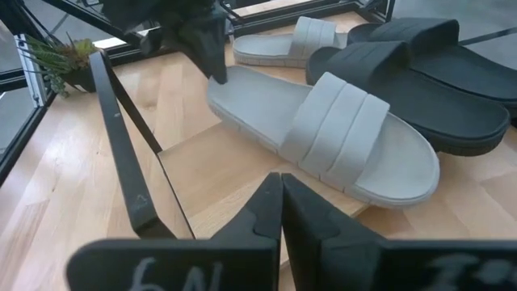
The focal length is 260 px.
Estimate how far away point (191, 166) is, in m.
0.301
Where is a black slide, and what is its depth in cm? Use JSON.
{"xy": [462, 121], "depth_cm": 24.8}
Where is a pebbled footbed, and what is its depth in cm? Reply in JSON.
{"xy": [255, 103], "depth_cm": 30.1}
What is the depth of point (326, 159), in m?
0.224
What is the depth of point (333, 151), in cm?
22.1
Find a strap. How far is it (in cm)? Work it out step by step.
Pixel: (315, 31)
Edge pixels: (293, 35), (332, 44)
Apparent span = sqrt((332 - 293)^2 + (44 - 35)^2) = 40 px
Actual span: about 7.1 cm
Distance from the camera = focal length * actual span / apparent span = 260 * 7.1 / 40 = 46.1 cm
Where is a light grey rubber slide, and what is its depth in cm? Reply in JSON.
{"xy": [324, 124], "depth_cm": 23.2}
